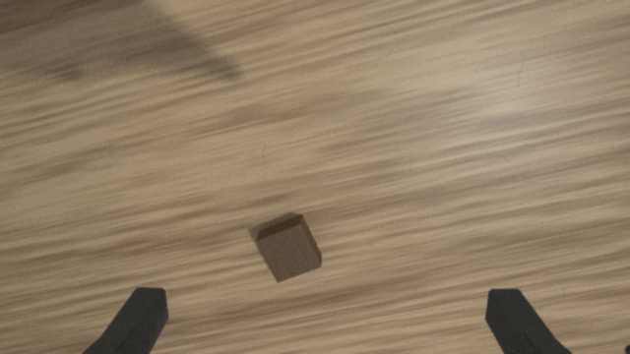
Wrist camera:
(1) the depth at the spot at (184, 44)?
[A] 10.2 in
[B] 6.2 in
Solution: [A] 10.2 in
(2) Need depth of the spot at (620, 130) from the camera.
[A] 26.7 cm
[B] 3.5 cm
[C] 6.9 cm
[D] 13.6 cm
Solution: [A] 26.7 cm
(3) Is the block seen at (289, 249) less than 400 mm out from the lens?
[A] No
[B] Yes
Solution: [B] Yes
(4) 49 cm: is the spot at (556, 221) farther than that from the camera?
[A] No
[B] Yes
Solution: [A] No
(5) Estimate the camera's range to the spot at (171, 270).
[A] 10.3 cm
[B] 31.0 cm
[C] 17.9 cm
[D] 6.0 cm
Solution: [B] 31.0 cm
